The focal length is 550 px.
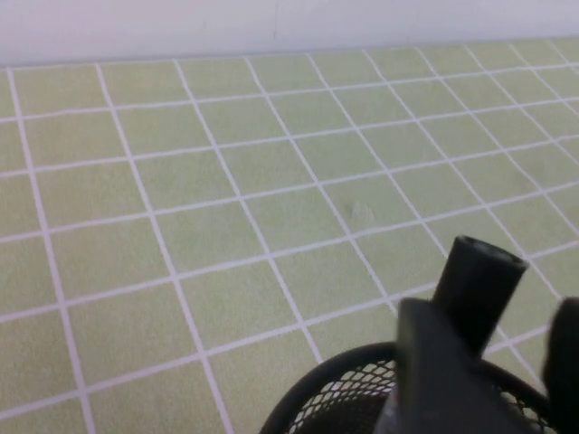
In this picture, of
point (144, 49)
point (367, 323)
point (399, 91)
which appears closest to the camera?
point (367, 323)

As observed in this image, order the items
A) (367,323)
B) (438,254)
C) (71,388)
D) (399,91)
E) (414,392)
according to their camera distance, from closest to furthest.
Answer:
1. (414,392)
2. (71,388)
3. (367,323)
4. (438,254)
5. (399,91)

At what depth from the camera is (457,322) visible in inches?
4.63

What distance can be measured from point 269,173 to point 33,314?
0.142 m

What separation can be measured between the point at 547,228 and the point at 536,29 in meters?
0.242

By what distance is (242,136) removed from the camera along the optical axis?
326mm

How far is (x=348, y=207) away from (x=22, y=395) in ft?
0.596

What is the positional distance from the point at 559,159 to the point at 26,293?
0.335 meters

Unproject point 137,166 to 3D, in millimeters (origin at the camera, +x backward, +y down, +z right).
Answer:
(-295, -31, -78)

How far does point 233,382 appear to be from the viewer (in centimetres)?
22.9

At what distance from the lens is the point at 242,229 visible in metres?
0.282

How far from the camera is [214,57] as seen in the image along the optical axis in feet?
1.221

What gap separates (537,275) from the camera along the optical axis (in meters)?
0.302

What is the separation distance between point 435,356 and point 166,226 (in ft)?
0.669

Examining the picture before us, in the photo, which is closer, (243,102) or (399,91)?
(243,102)

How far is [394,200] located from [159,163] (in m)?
0.134

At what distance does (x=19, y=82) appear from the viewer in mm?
317

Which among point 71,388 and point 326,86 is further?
point 326,86

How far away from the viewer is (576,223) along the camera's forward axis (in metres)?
0.336

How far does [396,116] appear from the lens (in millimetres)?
368

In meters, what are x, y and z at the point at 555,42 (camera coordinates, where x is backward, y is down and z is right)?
(-0.483, -0.159, 0.237)

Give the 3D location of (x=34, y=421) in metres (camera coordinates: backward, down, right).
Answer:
(-0.204, 0.073, -0.092)

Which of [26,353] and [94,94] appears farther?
[94,94]
